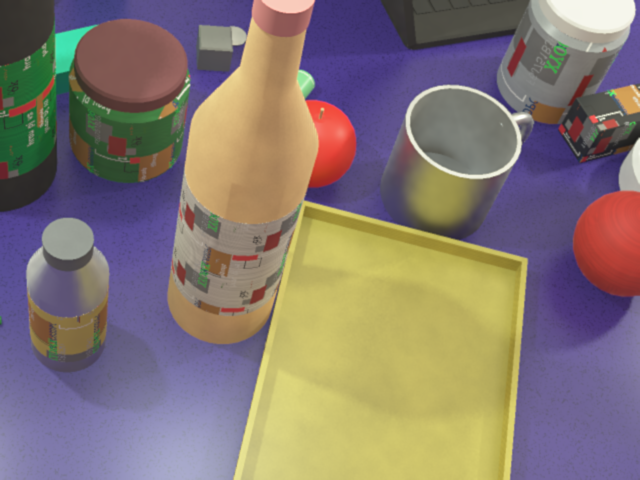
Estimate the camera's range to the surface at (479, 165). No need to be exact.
Estimated at 89 cm.
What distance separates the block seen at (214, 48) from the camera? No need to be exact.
Close to 90 cm.
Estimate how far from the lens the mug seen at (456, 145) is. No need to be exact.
The depth is 89 cm.
